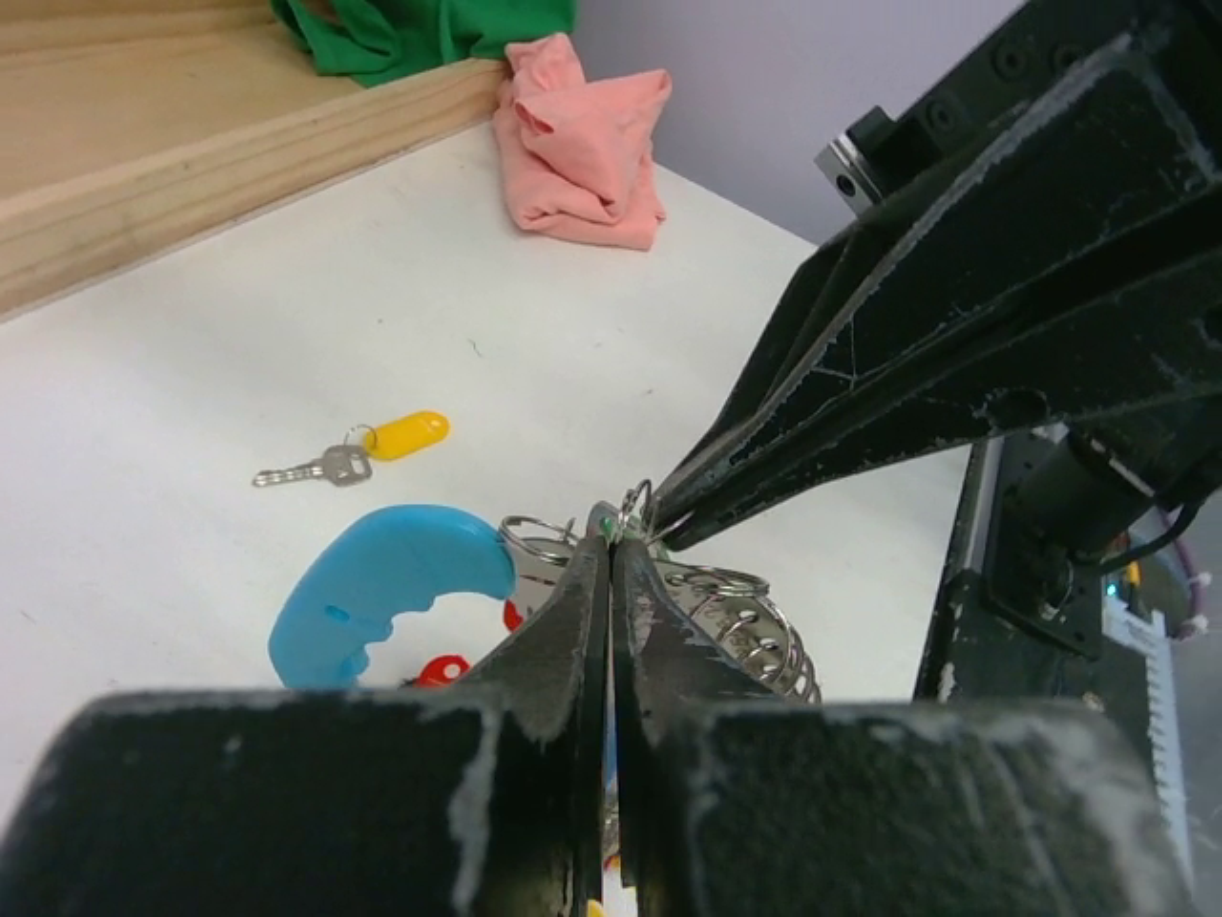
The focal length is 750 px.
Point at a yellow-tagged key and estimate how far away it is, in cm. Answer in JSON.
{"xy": [401, 438], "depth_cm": 38.1}
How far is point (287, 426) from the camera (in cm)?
36.9
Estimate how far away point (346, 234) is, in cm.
49.4
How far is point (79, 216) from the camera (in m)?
0.37
